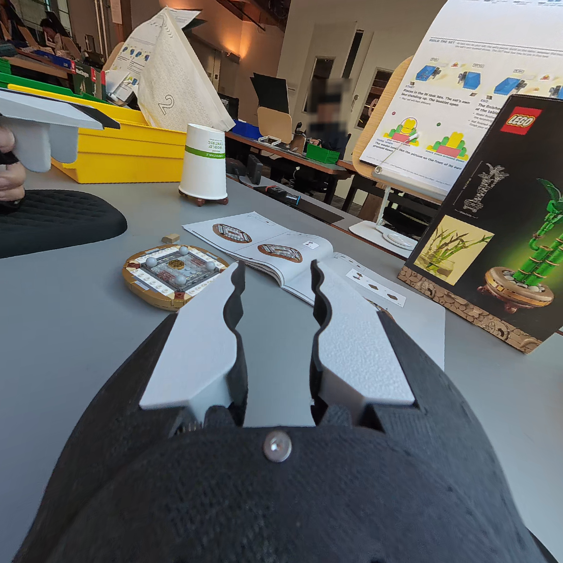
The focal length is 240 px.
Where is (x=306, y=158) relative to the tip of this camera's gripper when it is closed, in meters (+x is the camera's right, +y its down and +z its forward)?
(0.208, -0.998, 1.793)

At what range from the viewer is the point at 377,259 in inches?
18.15

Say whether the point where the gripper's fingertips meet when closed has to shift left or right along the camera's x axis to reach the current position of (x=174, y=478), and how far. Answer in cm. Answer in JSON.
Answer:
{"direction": "left", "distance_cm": 1.9}

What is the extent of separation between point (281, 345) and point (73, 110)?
27.3cm

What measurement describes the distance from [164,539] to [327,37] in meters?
5.737

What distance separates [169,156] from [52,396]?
0.476 meters

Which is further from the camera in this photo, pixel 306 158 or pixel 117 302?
pixel 306 158

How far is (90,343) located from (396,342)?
8.12 inches

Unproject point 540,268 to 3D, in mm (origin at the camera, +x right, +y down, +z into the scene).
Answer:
(315, -16, 287)

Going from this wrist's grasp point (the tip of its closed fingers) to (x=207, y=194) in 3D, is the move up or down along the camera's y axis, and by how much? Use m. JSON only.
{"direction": "up", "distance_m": 0.149}

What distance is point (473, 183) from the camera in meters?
0.315

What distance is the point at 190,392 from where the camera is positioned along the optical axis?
64 mm

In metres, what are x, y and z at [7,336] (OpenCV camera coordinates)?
(-0.191, 0.038, 0.164)

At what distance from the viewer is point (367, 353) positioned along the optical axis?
0.248 ft

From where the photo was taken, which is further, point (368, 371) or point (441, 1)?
point (441, 1)

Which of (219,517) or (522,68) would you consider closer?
(219,517)

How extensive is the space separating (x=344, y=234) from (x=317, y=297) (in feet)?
1.517

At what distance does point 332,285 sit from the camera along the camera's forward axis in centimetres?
10.9

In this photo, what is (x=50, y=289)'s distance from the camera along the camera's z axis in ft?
0.674

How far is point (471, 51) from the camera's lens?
1.339 ft

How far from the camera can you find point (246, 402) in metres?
0.169

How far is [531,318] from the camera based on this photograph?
0.991ft

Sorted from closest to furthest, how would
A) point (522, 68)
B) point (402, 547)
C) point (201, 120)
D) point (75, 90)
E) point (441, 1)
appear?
point (402, 547) → point (522, 68) → point (201, 120) → point (75, 90) → point (441, 1)

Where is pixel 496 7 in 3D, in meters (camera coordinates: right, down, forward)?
(0.368, -0.469, 0.404)

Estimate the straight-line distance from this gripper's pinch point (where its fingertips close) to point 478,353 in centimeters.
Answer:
29.8

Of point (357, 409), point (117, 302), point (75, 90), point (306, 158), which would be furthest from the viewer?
point (306, 158)

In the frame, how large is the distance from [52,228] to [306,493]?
1.078 ft
